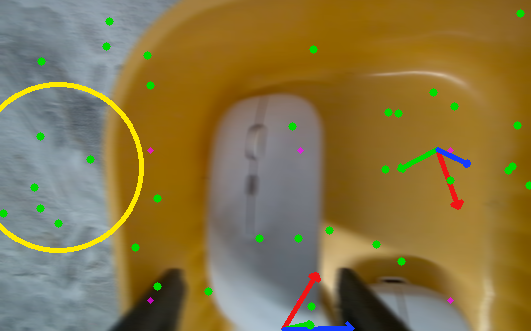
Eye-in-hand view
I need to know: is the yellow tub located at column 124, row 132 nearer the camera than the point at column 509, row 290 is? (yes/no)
yes
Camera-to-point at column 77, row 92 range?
It's roughly 6.3in from the lens.
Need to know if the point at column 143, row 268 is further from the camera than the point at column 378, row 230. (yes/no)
no
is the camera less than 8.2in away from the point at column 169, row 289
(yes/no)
yes
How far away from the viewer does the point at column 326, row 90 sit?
Its depth is about 4.5in.
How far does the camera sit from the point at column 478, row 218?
Estimated at 4.3in.
